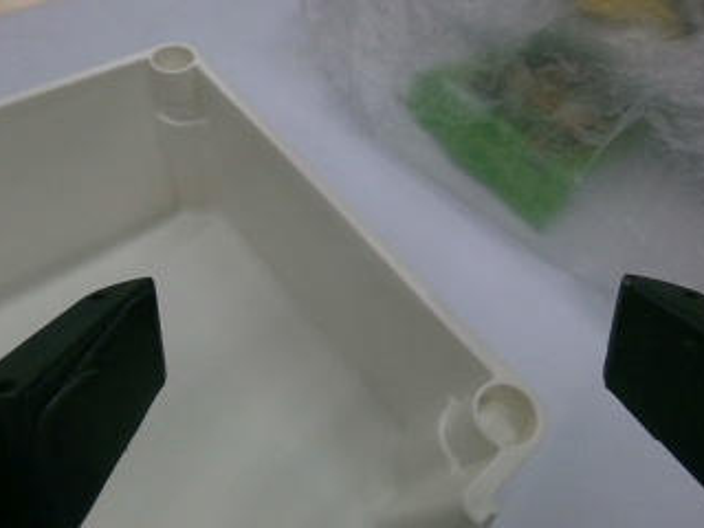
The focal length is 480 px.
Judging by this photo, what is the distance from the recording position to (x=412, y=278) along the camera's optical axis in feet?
0.457

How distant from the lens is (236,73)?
300 millimetres

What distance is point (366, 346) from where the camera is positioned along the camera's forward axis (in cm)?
17.9

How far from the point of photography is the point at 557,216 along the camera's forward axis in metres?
0.263

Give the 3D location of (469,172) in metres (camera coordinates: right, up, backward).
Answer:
(0.068, 0.053, -0.278)

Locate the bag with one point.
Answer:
(641, 130)

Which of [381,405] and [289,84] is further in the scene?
[289,84]

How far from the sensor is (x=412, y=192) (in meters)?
0.267

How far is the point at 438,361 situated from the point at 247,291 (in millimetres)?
108

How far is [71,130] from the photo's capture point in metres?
0.180

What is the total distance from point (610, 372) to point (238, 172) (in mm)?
155

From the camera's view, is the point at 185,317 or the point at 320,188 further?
the point at 185,317

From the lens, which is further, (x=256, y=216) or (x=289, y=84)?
(x=289, y=84)

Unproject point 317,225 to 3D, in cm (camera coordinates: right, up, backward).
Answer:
(-1.2, 1.3, -16.4)

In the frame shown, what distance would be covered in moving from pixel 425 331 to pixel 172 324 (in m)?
0.121

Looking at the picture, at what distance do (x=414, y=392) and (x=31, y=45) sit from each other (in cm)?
32.0

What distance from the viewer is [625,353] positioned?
0.286ft

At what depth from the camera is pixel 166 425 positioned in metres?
0.186
